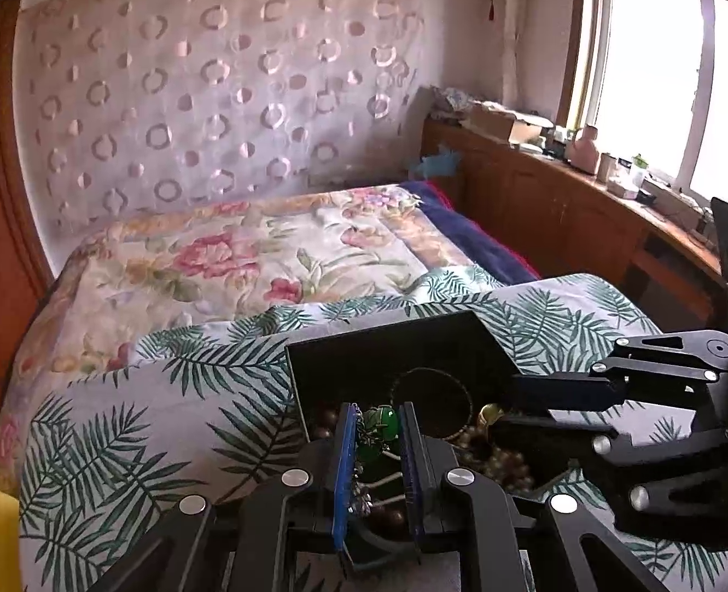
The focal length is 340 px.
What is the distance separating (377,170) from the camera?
2.056 metres

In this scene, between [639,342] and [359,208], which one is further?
[359,208]

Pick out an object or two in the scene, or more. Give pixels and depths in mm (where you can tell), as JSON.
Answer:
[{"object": "cluttered windowsill cabinet", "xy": [569, 186], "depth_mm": 1190}, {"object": "floral quilt", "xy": [246, 263], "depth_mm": 878}, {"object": "thin bangle", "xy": [432, 388]}, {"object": "black open box", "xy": [378, 351], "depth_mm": 208}]

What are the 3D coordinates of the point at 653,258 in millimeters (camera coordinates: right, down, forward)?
(1061, -173, 894)

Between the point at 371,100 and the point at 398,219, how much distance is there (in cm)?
108.9

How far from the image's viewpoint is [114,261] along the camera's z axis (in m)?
0.836

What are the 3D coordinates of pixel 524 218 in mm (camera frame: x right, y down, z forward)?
(768, -390, 1468)

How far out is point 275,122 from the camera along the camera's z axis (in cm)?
166.7

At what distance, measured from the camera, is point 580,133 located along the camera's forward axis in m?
1.258

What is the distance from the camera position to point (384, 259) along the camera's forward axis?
3.052 feet

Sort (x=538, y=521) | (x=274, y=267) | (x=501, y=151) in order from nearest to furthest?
(x=538, y=521) → (x=274, y=267) → (x=501, y=151)

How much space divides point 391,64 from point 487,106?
636 millimetres

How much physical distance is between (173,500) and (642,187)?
5.978 feet

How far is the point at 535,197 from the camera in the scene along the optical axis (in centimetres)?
137.9

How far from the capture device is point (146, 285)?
0.776 meters

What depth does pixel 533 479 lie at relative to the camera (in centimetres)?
15.4

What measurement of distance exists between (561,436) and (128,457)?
10.06 inches

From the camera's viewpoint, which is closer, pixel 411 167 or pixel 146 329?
pixel 146 329
